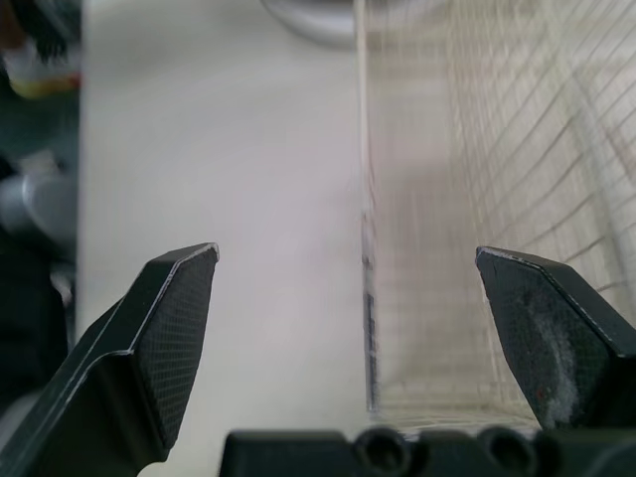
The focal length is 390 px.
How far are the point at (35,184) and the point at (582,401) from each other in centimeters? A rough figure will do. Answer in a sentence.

It's about 48 centimeters.

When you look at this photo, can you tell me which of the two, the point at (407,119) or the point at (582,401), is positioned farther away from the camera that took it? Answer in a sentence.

The point at (407,119) is the more distant one.

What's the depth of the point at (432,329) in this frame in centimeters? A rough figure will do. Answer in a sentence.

The point at (432,329) sits about 23 centimeters away.

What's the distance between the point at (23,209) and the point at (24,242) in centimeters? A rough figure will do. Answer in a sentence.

My estimate is 3 centimeters.

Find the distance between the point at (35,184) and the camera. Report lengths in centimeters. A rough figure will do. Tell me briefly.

Estimated at 39 centimeters.

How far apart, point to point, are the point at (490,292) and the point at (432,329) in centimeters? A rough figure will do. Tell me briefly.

Just about 14 centimeters.

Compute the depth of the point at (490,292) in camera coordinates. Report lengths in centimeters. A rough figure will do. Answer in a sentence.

I'd say 10 centimeters.

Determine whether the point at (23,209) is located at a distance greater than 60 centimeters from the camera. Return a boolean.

false

